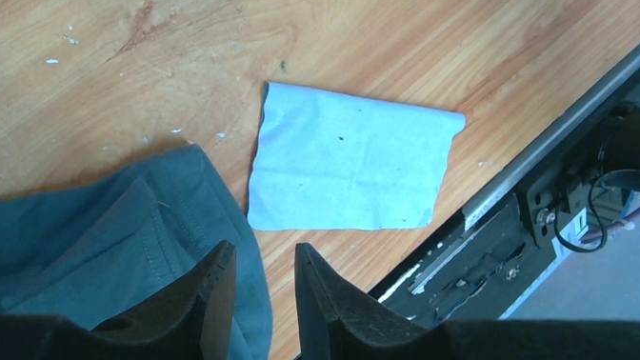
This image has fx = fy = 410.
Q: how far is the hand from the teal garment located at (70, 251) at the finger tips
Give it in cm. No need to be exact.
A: It's 7 centimeters.
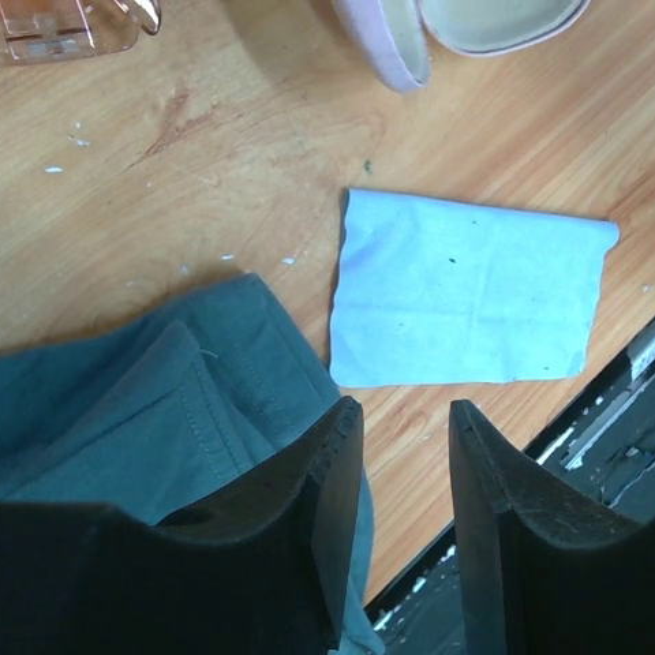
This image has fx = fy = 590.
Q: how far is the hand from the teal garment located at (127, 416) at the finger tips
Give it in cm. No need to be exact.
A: It's 7 centimeters.
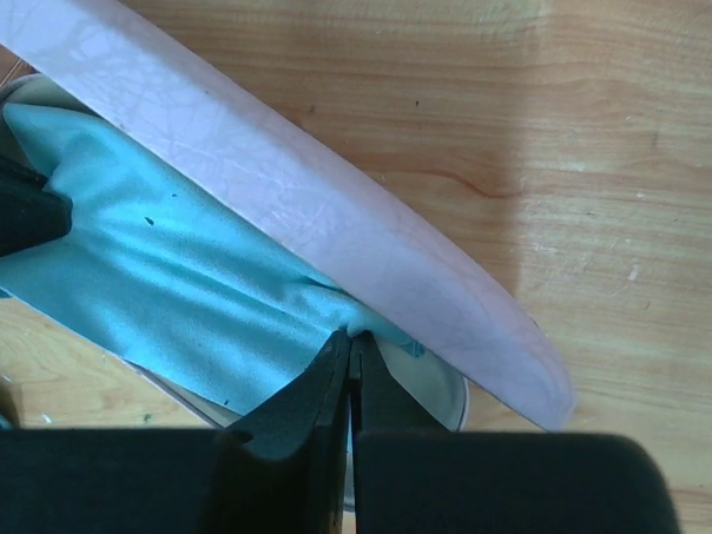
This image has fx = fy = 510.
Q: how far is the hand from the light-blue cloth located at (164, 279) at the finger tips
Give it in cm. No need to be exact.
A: It's 6 centimeters.
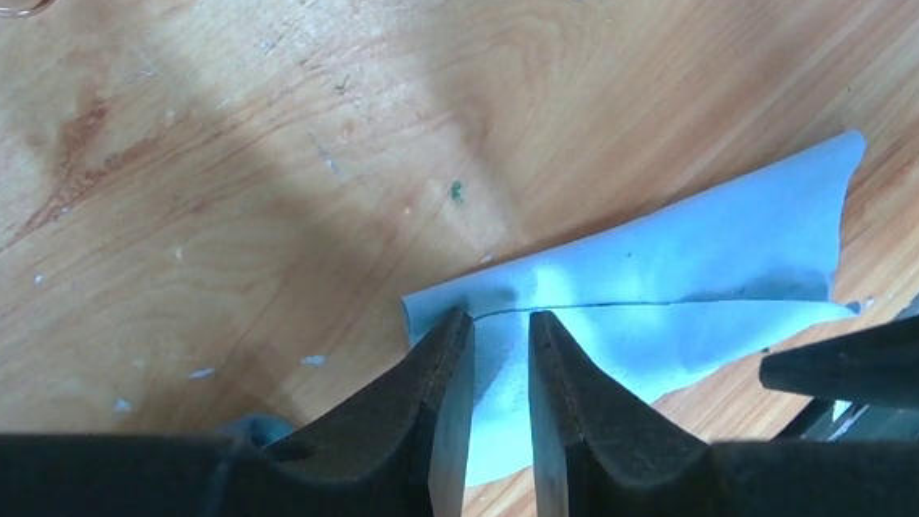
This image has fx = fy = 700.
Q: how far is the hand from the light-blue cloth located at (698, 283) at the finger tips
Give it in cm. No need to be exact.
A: It's 6 centimeters.
